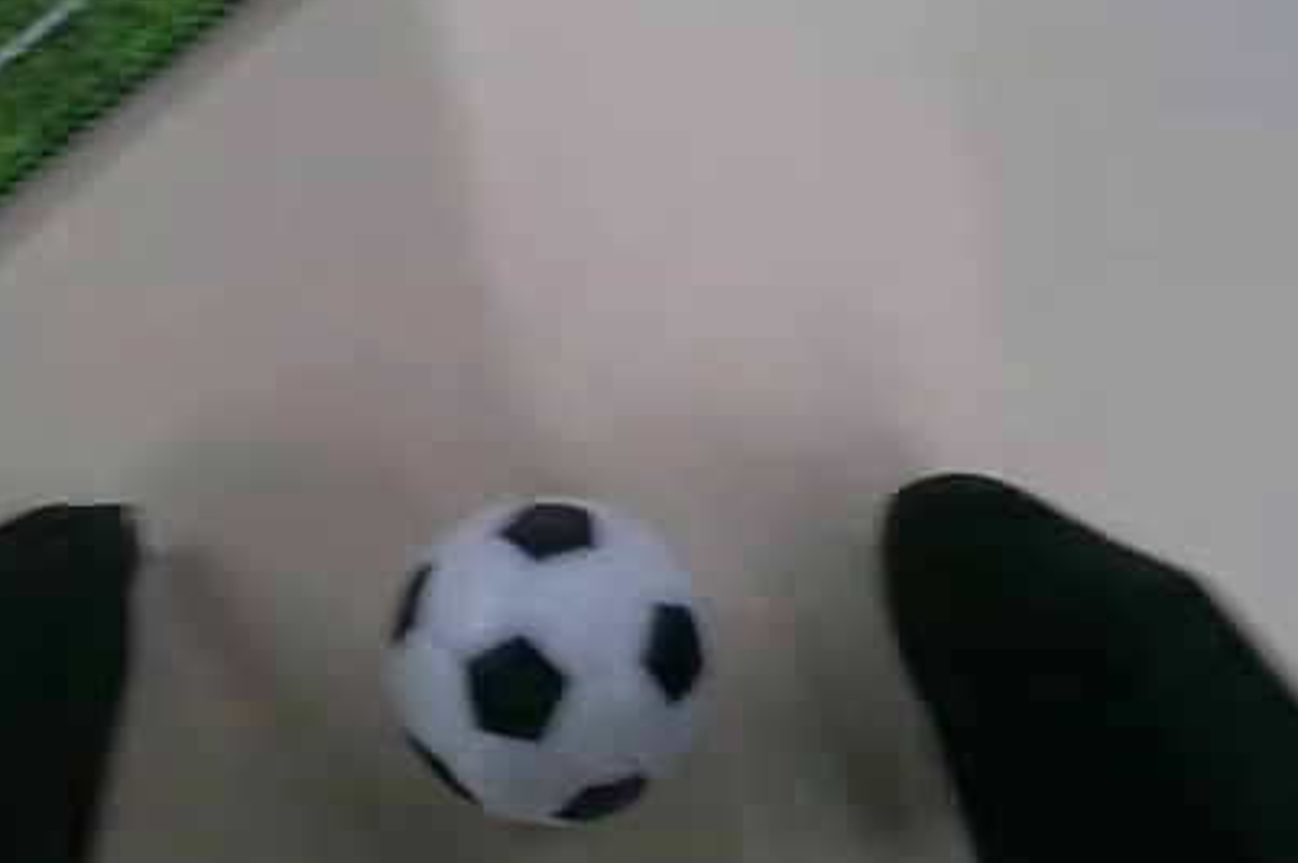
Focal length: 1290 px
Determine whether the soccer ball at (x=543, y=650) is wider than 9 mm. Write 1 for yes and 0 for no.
1

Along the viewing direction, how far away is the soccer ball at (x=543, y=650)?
8.5 cm

